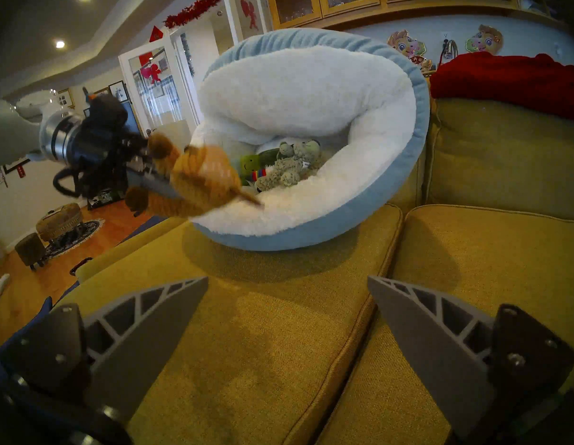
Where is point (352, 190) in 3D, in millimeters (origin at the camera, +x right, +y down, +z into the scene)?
(82, -40, 287)

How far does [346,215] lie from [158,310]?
0.261 m

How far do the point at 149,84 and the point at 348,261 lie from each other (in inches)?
152.21

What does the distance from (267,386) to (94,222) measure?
3789mm

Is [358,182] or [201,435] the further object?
[358,182]

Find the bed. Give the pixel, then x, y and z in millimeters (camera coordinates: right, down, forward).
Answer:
(301, 81), at (19, -194, 302)

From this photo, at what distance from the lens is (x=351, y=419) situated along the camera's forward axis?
0.194 metres

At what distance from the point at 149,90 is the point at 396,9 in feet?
10.877

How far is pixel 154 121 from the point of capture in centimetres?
323.2

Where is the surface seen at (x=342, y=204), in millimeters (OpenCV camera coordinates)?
(70, -22, 290)

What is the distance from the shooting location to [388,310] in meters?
0.089

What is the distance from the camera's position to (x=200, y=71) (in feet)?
9.079

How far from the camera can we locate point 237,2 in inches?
55.58

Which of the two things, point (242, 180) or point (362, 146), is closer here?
point (362, 146)

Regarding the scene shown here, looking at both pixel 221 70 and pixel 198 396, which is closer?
pixel 198 396

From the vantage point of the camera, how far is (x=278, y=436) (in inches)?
7.71

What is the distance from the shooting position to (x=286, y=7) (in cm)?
151.0

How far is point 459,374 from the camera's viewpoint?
5.1cm
